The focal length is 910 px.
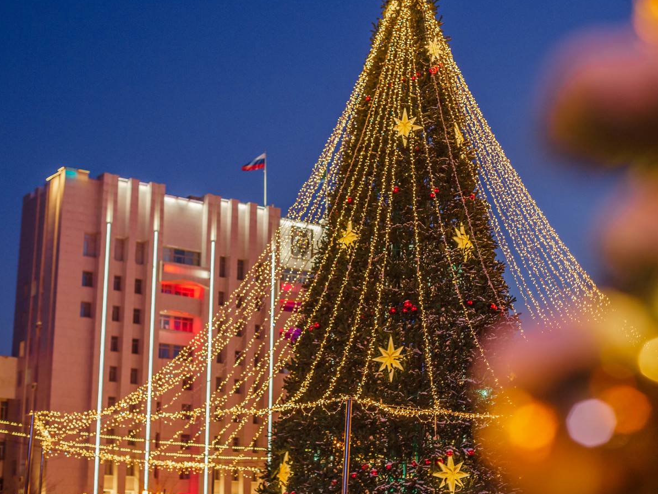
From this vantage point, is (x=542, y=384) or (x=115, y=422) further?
(x=115, y=422)

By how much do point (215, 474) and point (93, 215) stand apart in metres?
18.5

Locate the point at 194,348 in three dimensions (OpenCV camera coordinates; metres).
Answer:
(-8.59, 6.50, 58.31)

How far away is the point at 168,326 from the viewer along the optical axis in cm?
6170

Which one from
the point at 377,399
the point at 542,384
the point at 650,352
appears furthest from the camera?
the point at 377,399

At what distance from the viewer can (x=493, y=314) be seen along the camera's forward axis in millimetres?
16861

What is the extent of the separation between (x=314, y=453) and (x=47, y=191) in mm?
48479

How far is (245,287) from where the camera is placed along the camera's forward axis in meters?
63.4

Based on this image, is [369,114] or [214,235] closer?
[369,114]

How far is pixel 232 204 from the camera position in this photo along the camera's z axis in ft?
212

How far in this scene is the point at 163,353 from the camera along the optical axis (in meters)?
60.3

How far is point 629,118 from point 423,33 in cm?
1712

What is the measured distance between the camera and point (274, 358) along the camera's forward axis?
59.1m

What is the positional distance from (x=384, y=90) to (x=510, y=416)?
52.4 ft

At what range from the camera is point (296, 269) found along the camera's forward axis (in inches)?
1682

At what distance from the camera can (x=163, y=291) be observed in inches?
2443

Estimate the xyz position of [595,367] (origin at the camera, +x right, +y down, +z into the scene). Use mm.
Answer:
(662, 300, 2243)

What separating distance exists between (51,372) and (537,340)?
5623cm

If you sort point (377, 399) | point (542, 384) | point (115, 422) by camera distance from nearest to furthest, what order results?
point (542, 384)
point (377, 399)
point (115, 422)

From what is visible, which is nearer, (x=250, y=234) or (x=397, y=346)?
(x=397, y=346)

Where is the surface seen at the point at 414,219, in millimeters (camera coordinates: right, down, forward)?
(1652, -531, 17508)

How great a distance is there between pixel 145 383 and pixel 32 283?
10332mm

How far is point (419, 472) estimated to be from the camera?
53.4 ft
